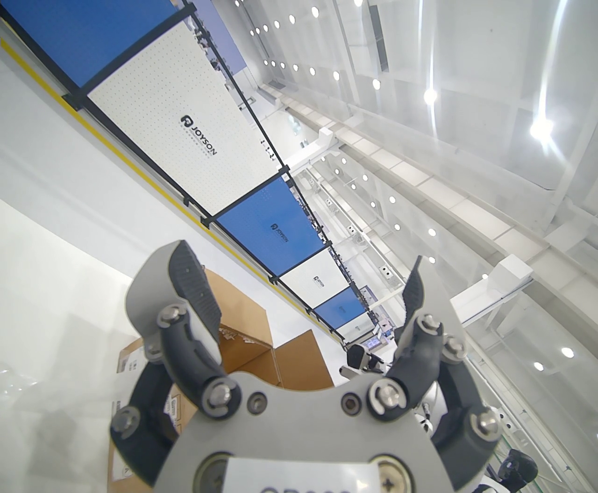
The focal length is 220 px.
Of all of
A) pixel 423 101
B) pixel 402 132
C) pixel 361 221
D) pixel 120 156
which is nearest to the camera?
pixel 120 156

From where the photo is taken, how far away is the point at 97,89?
1.620 metres

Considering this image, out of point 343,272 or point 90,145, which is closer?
point 90,145

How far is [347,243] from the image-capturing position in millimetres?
9014

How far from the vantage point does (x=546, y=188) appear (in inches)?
194.95

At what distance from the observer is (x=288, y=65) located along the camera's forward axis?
962.3 cm

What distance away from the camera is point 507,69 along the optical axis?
4.119 m

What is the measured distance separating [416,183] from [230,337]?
8.330m

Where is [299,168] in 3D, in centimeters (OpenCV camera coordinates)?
(-19.3, -341.5, 967.5)

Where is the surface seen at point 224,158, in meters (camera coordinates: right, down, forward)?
(-0.826, -0.915, 2.267)

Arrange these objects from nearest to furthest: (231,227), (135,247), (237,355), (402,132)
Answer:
(237,355) → (135,247) → (231,227) → (402,132)

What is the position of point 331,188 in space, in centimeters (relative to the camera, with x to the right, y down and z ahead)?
(117.9, -254.5, 980.5)

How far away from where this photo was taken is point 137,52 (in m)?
1.562

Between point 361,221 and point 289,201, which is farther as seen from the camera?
point 361,221

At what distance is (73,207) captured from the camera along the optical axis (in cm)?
118.3

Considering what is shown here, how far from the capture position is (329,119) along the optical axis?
391.34 inches

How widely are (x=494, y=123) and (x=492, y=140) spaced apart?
0.441 m

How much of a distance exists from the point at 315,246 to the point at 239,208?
1371 millimetres

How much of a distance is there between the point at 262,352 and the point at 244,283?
222.5cm

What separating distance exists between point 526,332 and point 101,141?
10557 millimetres

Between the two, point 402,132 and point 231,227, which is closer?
point 231,227

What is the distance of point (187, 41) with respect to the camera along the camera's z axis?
1618 millimetres

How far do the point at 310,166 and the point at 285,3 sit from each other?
5863 millimetres
